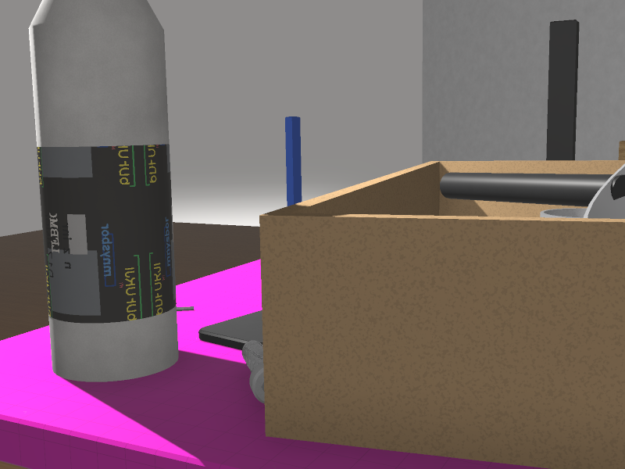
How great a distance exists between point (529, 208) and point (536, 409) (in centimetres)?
58.9

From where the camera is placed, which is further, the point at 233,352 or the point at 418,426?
the point at 233,352

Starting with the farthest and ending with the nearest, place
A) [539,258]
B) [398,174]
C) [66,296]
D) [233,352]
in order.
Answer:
[398,174], [233,352], [66,296], [539,258]

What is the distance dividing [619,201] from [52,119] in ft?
1.196

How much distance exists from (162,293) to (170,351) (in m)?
0.043

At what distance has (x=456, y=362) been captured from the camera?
36.4cm

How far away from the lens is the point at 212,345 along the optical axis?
571 mm

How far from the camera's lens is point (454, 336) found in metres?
0.363

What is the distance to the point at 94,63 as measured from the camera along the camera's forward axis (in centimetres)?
46.5

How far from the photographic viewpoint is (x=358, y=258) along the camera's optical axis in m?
0.372

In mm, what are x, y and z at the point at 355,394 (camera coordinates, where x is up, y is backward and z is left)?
(-82, -382, -22)

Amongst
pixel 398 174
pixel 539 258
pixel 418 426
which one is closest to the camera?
pixel 539 258

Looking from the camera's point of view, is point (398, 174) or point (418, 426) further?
point (398, 174)

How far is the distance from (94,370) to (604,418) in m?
0.316

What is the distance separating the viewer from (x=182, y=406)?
0.446 meters

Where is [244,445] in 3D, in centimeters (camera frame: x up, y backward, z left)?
(-11.1, -39.1, 3.5)

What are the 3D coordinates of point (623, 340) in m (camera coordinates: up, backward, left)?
(-0.048, -0.339, -0.142)

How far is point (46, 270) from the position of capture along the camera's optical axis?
50.5 centimetres

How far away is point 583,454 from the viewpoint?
35.2 cm

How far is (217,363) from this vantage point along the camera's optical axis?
0.527 metres

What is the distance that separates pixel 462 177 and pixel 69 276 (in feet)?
1.015

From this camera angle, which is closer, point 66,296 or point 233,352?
point 66,296

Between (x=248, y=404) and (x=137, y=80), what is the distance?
217 mm
